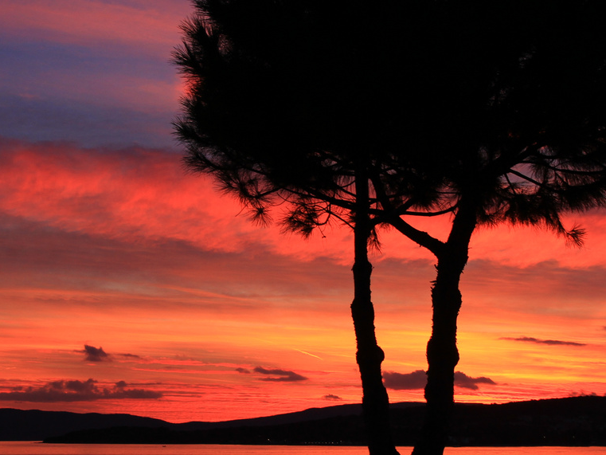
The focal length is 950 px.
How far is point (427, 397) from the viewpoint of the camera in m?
7.66

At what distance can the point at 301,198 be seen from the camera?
854cm

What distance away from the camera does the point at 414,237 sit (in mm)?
8072

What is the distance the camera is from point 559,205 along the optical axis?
8.59 meters

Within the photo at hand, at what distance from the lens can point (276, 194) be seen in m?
8.50

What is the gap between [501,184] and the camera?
8.29 meters

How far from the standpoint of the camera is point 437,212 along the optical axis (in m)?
8.17

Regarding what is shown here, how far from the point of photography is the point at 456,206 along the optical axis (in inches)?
314
